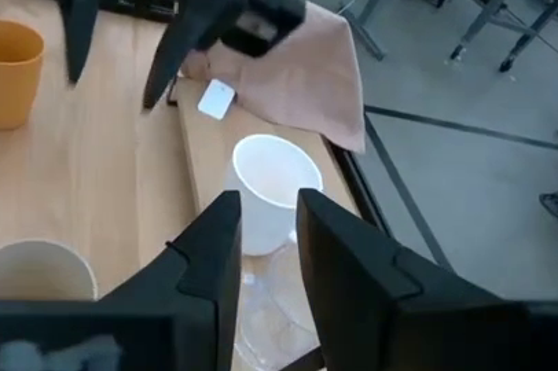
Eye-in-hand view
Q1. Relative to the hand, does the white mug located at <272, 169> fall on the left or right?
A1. Right.

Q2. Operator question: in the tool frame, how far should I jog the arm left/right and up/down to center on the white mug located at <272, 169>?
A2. Right 32 millimeters and down 115 millimeters.

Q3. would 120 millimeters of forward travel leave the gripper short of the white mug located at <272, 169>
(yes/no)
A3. Yes.

